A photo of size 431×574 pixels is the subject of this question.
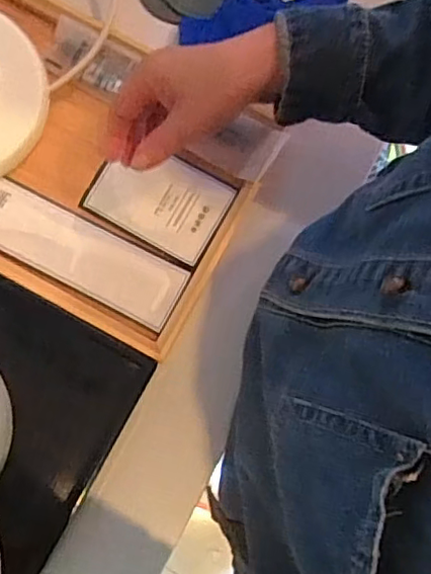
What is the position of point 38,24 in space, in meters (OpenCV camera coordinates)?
(-0.149, -0.221, 0.507)

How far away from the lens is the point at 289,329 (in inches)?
13.15

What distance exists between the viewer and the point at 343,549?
22.6cm

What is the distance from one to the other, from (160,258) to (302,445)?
0.794 feet

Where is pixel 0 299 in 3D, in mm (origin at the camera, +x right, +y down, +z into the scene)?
(-164, 9, 456)

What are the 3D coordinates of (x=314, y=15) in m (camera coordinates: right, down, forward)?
(0.059, -0.163, 0.376)

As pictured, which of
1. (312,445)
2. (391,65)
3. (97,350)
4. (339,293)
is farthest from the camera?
(97,350)

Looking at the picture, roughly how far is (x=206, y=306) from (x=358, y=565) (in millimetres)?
276

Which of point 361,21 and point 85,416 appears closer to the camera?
point 361,21

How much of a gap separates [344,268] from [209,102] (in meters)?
0.147

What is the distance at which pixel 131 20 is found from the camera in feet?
1.720

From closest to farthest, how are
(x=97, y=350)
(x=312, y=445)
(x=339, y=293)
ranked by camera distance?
1. (x=312, y=445)
2. (x=339, y=293)
3. (x=97, y=350)

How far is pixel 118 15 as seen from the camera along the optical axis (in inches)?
20.63

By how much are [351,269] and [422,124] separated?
0.488 ft

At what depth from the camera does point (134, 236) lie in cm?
48.9

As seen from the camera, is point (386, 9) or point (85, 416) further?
point (85, 416)

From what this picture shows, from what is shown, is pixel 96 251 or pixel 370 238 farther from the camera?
pixel 96 251

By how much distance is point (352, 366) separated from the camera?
268 millimetres

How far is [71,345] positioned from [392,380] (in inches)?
10.62

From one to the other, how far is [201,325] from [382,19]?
0.240 m

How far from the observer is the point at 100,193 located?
19.33 inches

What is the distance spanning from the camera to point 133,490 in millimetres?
456

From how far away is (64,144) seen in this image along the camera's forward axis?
1.632 ft
